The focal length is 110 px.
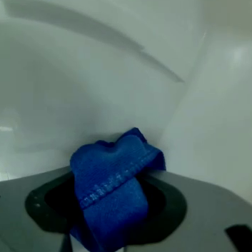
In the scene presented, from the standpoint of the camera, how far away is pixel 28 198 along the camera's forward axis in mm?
37

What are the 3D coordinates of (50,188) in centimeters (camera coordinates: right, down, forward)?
(-4.3, 3.9, 5.1)

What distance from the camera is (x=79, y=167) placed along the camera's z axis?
7.2 cm

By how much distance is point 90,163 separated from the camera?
72 millimetres

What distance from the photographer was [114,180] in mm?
64

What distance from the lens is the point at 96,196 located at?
0.058 metres

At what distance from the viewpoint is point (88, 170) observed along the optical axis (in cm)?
6.9

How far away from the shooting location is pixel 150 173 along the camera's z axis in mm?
82

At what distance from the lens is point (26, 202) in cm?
3.5

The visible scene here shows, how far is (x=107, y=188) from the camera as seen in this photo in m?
0.061
